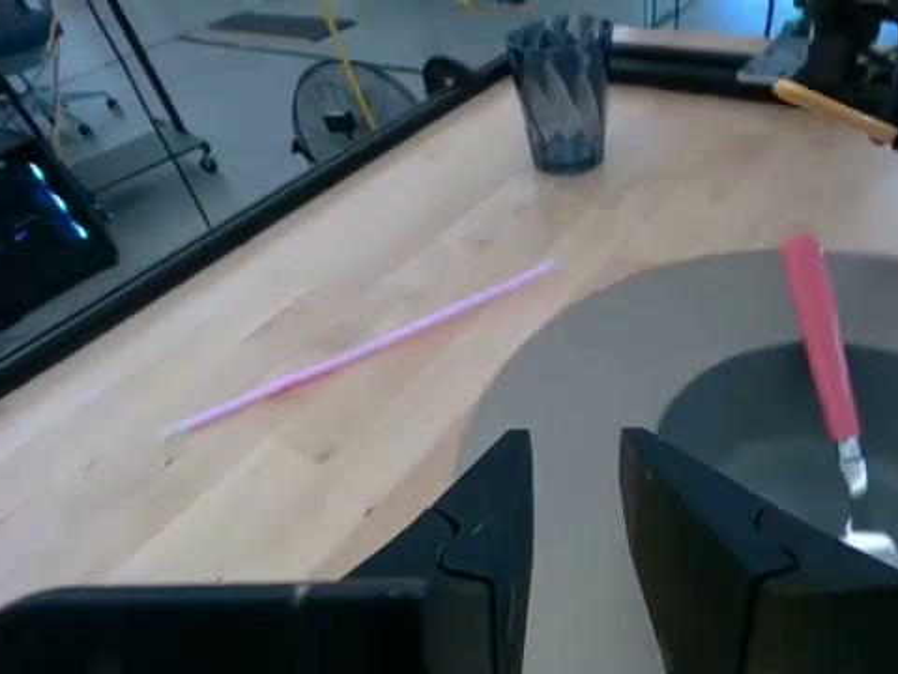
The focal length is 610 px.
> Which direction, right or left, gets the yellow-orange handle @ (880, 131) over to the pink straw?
left
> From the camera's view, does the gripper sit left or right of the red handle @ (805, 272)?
left
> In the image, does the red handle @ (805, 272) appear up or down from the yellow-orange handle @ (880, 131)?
down
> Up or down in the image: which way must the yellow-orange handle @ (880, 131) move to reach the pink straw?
down
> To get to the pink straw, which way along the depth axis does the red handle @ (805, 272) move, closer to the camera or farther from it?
farther
